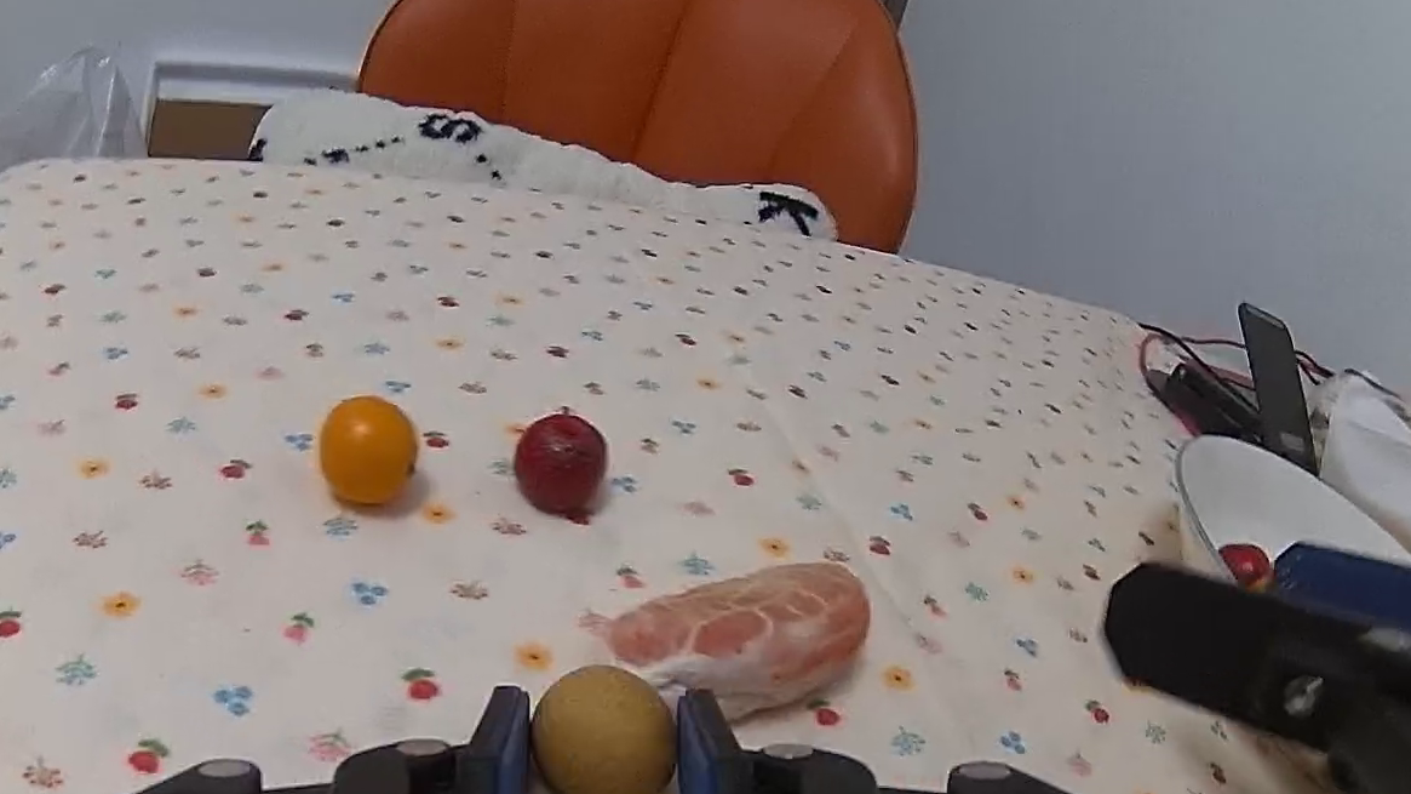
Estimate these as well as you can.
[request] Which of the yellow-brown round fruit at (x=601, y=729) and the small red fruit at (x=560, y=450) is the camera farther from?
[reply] small red fruit
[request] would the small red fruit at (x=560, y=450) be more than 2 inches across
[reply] nope
